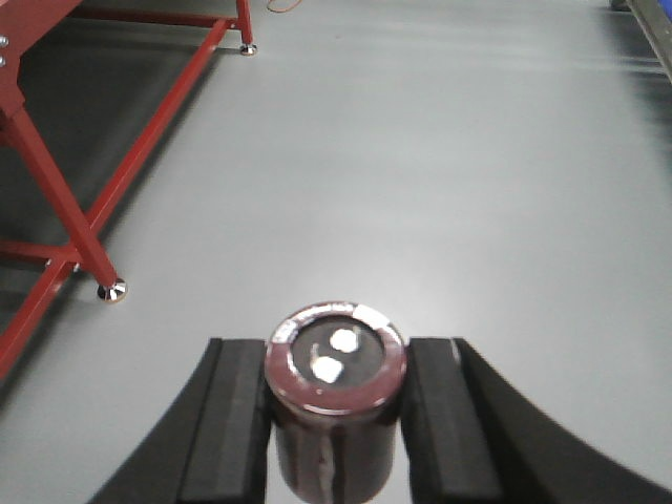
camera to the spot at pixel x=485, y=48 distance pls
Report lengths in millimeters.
roughly 2343 millimeters

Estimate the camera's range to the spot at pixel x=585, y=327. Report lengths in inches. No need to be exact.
roughly 53 inches

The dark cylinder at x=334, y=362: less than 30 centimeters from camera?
yes

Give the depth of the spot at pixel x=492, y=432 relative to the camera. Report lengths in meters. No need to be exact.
roughly 0.11 meters

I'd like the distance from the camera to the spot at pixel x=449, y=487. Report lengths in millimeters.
roughly 99 millimeters

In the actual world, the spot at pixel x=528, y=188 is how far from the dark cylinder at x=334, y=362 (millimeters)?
roughly 1702 millimeters

